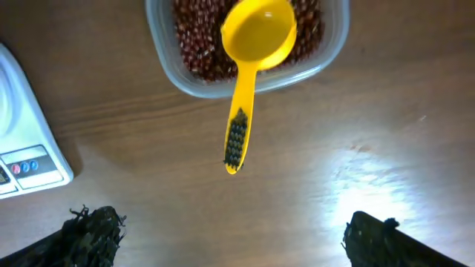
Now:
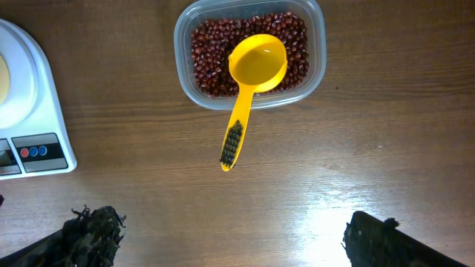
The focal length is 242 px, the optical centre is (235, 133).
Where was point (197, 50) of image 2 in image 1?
[182, 26]
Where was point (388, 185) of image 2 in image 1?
[434, 163]
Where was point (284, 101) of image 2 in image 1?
[298, 78]
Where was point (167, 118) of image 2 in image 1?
[162, 113]
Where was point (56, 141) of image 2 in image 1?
[45, 153]
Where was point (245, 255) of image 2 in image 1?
[269, 254]
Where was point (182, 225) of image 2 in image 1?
[197, 228]
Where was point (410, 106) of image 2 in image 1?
[462, 62]
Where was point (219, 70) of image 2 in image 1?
[212, 47]
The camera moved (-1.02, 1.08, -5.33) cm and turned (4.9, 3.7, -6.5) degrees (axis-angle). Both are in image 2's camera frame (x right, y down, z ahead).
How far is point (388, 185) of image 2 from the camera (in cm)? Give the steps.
Same point in image 1: (434, 163)
Lens distortion: small
Without the rotation = (434, 163) rotated by (-4.9, -3.7, 6.5) degrees = (407, 203)
Parallax in x = 407 − 388 = 19 px
Pixels from centre = 407 − 235 = 172 px
Depth = (focal length × move right − pixels from centre × move ahead) ÷ parallax = (242 × (-1.02) − 172 × (-5.33)) ÷ 19 = (-246.84 − (-916.76)) ÷ 19 = 669.92 ÷ 19 = 35.3 cm
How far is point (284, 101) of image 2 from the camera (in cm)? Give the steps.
Same point in image 1: (298, 78)
Lens distortion: small
Without the rotation = (298, 78) rotated by (-4.9, -3.7, 6.5) degrees = (285, 106)
Parallax in y = 106 − 101 = 5 px, too small to triangulate
Depth ≈ 27.0 cm
